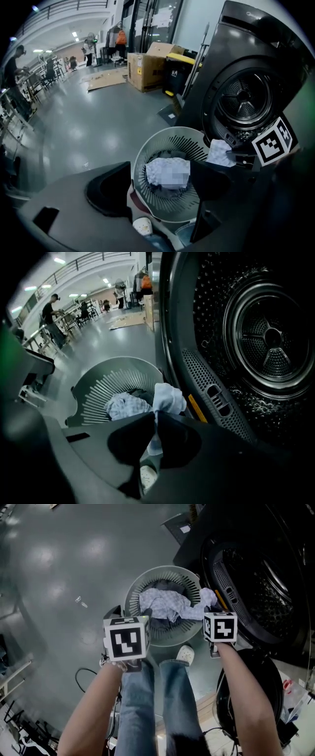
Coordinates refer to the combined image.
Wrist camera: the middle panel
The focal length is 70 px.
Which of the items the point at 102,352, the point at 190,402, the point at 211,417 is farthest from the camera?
the point at 102,352

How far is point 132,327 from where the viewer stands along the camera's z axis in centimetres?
108.9

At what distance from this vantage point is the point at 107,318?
68.32 inches

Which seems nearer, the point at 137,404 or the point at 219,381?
the point at 219,381

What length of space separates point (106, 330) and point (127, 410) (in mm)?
1557

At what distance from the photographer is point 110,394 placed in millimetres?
365

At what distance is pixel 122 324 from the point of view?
3.994 ft

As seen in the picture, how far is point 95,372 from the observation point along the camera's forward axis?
0.824 feet

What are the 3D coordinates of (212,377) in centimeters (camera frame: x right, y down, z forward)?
(13.3, 0.3, 15.4)

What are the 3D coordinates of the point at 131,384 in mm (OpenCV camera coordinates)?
(-145, 45, 402)

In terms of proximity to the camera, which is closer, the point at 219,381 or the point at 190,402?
the point at 219,381

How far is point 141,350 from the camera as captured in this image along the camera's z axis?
722 millimetres

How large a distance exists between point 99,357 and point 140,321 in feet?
3.391

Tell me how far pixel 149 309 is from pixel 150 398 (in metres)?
1.026

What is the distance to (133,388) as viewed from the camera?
1.437ft

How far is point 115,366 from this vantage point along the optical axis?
0.282 metres

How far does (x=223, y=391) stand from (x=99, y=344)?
127.8 cm
